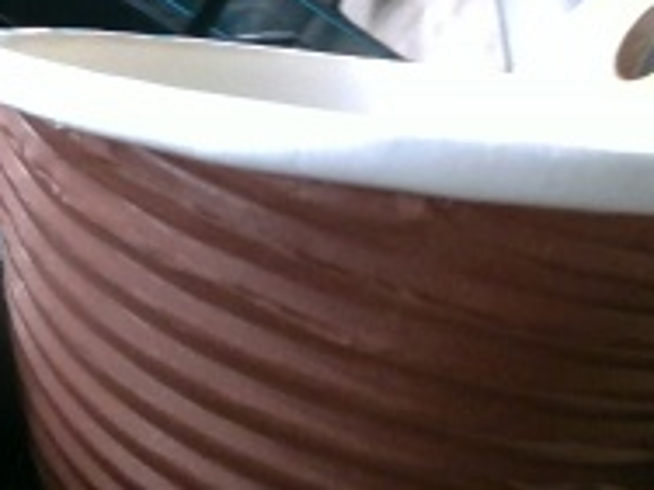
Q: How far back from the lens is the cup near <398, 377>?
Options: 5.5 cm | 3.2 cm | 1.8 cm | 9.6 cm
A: 5.5 cm
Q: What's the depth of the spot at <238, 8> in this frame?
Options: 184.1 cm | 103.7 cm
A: 184.1 cm
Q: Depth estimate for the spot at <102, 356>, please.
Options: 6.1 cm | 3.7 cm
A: 6.1 cm
